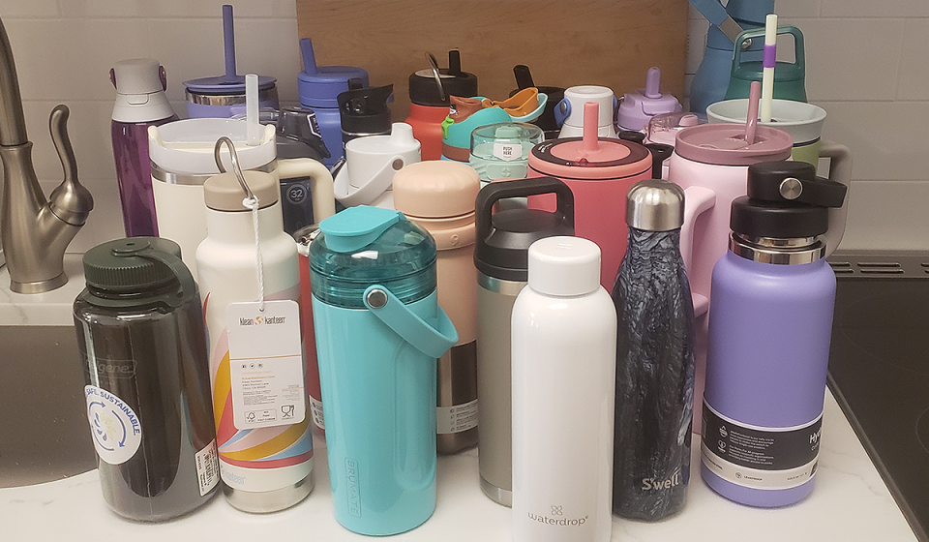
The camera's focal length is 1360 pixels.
* **true width of the purple hydro flask bottle @ x=770, y=339:** 9.0 cm
* **the white klean kanteen bottle @ x=254, y=344 est. width:** 6.6 cm
* **breadth of the dark green nalgene bottle @ x=146, y=378:** 9.3 cm
* **est. length of the white klean kanteen bottle @ x=254, y=344:** 28.1 cm
* **the white klean kanteen bottle @ x=254, y=344 to the purple hydro flask bottle @ x=770, y=339 straight line:** 38.6 cm
* **the teal bottle with handle @ x=379, y=366 breadth:** 10.0 cm
* **the tan beige bottle @ x=457, y=283 distance from lens:** 108.8 cm
* **the dark green nalgene bottle @ x=146, y=378 maximum length:** 21.0 cm
